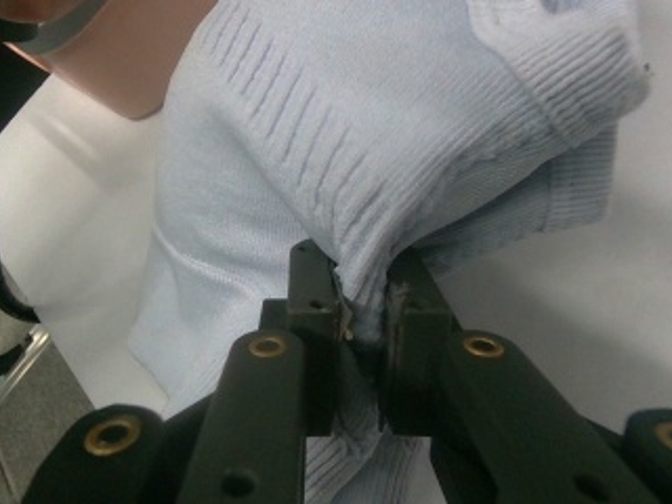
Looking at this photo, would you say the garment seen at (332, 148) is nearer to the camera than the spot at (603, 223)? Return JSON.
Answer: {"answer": true}
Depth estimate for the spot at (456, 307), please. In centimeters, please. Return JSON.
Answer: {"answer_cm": 18.3}
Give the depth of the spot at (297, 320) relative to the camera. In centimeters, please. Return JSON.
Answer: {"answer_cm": 7.7}
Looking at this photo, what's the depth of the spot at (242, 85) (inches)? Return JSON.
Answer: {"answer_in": 3.9}
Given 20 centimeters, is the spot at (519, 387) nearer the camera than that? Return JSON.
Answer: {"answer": true}
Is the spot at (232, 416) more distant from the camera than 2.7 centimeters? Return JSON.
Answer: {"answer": true}
